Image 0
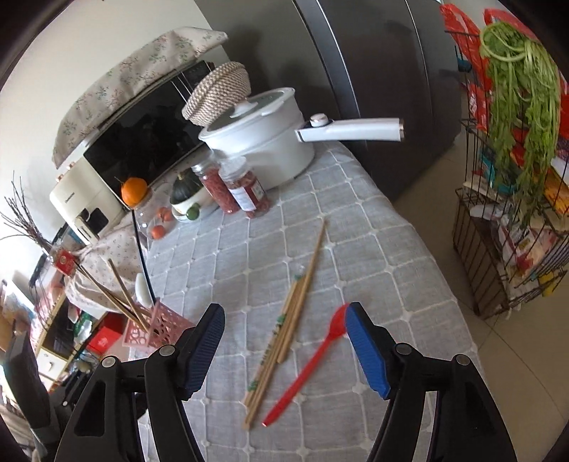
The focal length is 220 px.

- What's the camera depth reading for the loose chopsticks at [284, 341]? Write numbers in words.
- twenty-six centimetres
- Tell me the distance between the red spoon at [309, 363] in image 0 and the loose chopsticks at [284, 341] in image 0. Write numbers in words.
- five centimetres
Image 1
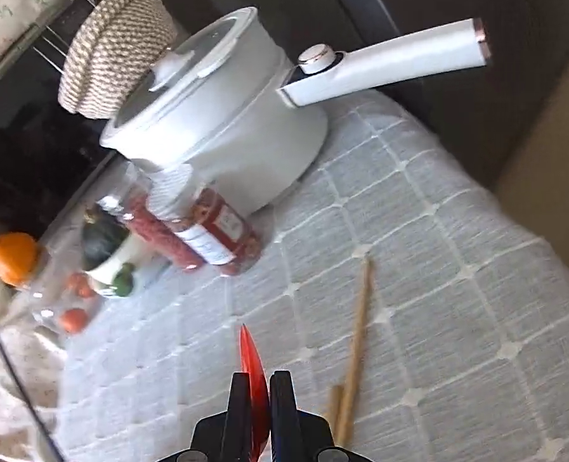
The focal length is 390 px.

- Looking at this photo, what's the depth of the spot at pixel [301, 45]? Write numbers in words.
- fifty-nine centimetres
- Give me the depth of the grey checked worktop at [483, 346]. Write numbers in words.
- twenty-two centimetres
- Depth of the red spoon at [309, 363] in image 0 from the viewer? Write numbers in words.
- twenty-three centimetres
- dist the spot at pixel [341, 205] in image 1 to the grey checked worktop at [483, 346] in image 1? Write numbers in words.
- twenty centimetres
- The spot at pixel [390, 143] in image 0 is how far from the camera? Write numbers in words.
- fifty-four centimetres
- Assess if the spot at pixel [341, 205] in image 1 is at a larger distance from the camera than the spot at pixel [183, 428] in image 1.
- yes
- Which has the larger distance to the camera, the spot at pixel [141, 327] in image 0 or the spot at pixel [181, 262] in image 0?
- the spot at pixel [181, 262] in image 0
